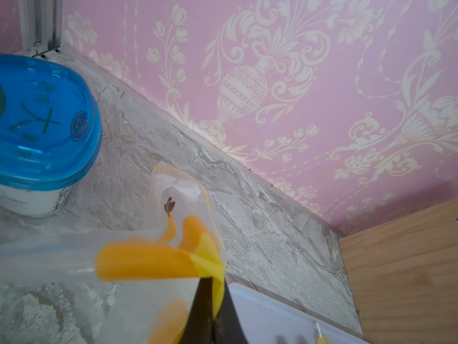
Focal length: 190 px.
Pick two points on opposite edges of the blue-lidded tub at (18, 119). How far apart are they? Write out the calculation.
Real size ≈ 12.0 cm
Edges: (21, 56), (21, 214)
Size in pixels = 214 − 56 = 158 px
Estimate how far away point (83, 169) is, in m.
0.137
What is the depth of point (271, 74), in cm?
32.0
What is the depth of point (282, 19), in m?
0.271
